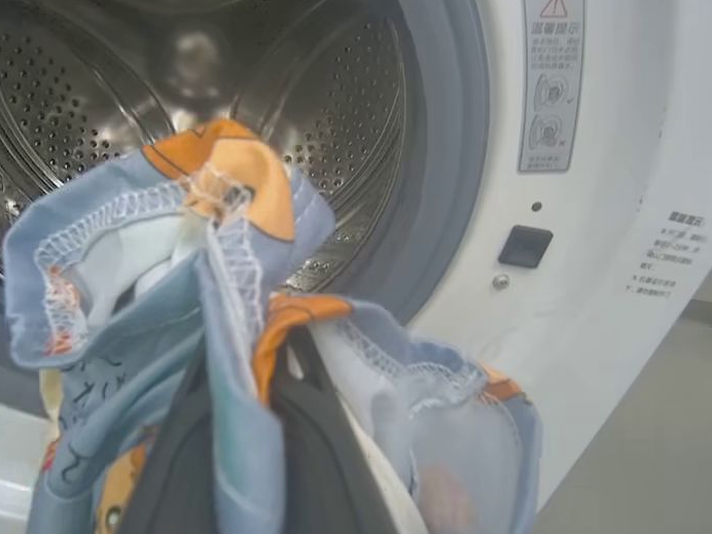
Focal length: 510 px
Prompt: Can you tell how far the spot at pixel (500, 353) is from the camera (mm)? Reply in plain English.
Response: The camera is 309 mm from the spot at pixel (500, 353).

Prompt: How far do you reckon the spot at pixel (706, 309) is from the spot at pixel (506, 173) (mm)? Reply in plain English.
Response: Best guess: 1290 mm.

Prompt: how far between the spot at pixel (465, 75) and the spot at pixel (554, 462)
Answer in mm. Reply in plain English.
Response: They're about 260 mm apart.

Prompt: What's nearer the camera in this picture, the spot at pixel (554, 462) or the spot at pixel (573, 178)? Reply in plain English.
Response: That's the spot at pixel (573, 178).

